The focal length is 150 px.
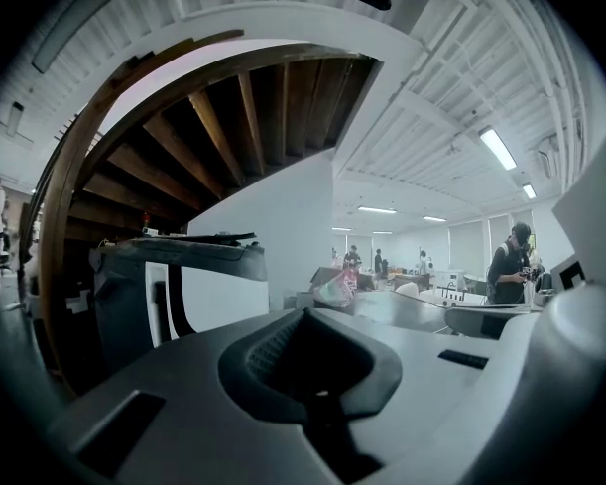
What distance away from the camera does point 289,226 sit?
187.7cm

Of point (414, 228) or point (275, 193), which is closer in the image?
point (275, 193)

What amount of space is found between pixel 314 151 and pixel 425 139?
172.7 centimetres

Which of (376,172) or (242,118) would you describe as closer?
(242,118)

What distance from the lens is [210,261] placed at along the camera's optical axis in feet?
1.404

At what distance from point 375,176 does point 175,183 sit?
339.1cm

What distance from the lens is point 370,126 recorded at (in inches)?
53.42

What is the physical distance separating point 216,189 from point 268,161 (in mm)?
715

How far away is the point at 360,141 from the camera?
64.00 inches

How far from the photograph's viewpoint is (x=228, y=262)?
45.6cm

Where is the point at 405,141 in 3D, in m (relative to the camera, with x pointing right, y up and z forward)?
(1.562, 1.528, 1.745)

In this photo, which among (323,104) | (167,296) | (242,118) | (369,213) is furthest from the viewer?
(369,213)

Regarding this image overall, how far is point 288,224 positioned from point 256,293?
1.434 metres

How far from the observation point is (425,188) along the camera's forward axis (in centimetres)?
314.7

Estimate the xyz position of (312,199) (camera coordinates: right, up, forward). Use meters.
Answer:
(0.132, 0.568, 1.942)

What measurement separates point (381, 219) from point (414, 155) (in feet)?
6.843

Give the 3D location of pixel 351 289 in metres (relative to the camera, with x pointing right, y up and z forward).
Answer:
(0.225, -0.218, 0.665)

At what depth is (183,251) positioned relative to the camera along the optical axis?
408 millimetres

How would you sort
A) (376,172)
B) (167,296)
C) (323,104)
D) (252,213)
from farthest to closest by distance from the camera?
(376,172)
(252,213)
(323,104)
(167,296)

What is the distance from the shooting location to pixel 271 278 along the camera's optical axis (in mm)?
1840

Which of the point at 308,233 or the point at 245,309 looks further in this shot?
the point at 308,233

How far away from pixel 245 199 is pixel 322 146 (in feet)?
4.195

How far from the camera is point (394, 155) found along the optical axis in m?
2.125
